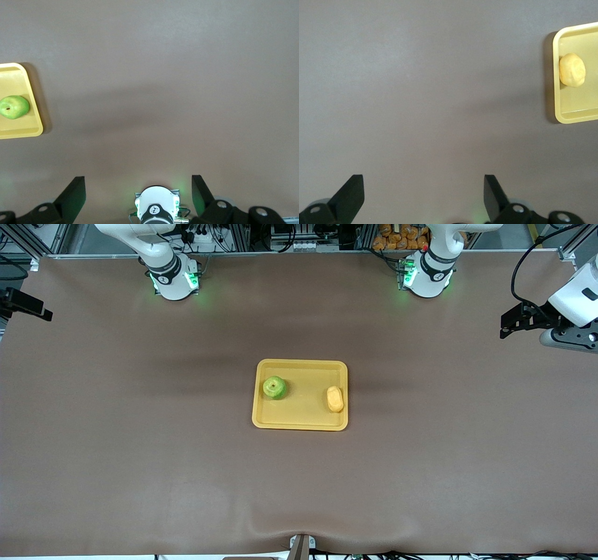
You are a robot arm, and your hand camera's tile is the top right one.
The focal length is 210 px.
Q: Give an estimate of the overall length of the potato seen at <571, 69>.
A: 87 millimeters
